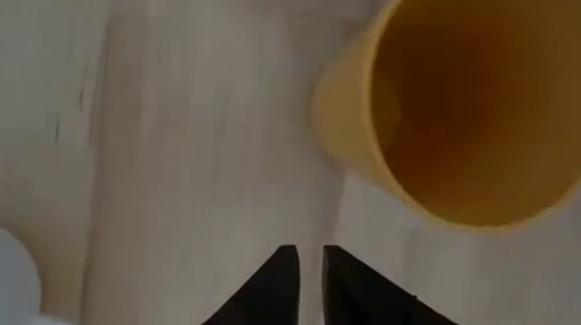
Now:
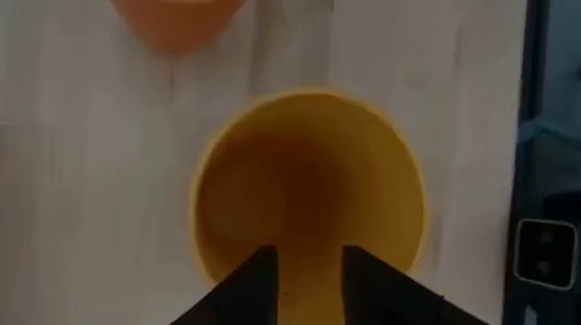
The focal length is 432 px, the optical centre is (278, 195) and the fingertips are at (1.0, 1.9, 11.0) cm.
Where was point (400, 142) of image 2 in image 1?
out of view
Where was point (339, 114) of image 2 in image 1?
out of view
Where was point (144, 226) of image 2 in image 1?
[250, 132]
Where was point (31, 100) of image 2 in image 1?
out of view
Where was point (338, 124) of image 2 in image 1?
[513, 1]
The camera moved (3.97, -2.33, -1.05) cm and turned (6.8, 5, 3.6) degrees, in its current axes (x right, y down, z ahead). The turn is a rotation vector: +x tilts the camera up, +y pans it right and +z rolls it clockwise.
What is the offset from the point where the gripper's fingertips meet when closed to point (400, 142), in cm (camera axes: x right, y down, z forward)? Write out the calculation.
In image 1: out of view, so can't triangulate
Depth: about 14.9 cm
Right of the camera = (x - centre x) * depth / focal length = (400 - 278) * 14.9 / 432 = 4.2 cm
Down from the camera = (y - centre y) * depth / focal length = (142 - 195) * 14.9 / 432 = -1.8 cm
Offset = (right, down, depth) - fingertips = (4.2, -1.8, 14.9) - (1.0, 1.9, 11.0) = (3.2, -3.7, 3.9) cm
Between the fingers? no
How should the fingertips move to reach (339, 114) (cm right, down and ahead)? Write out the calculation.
In image 1: out of view, so can't triangulate
Depth: about 15.9 cm
Right of the camera = (x - centre x) * depth / focal length = (339 - 278) * 15.9 / 432 = 2.2 cm
Down from the camera = (y - centre y) * depth / focal length = (114 - 195) * 15.9 / 432 = -3.0 cm
Offset = (right, down, depth) - fingertips = (2.2, -3.0, 15.9) - (1.0, 1.9, 11.0) = (1.2, -4.9, 4.9) cm
Between the fingers? no
